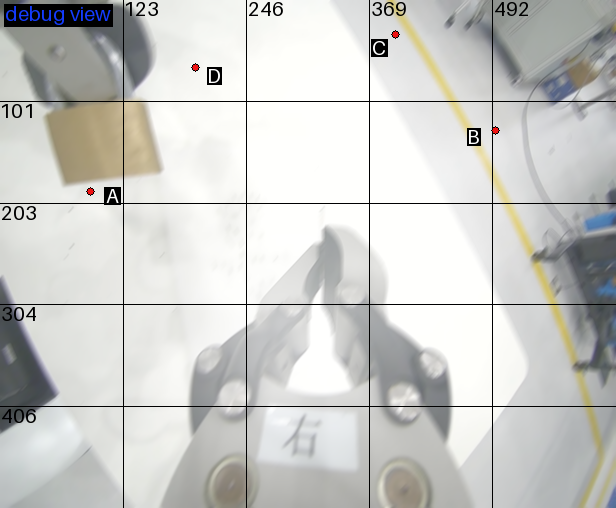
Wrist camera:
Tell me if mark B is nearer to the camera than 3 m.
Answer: yep
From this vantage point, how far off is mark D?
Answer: approximately 0.30 m
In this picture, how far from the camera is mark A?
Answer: approximately 0.24 m
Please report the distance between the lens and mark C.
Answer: approximately 1.66 m
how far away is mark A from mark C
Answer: approximately 2.28 m
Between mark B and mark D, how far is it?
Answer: approximately 2.42 m
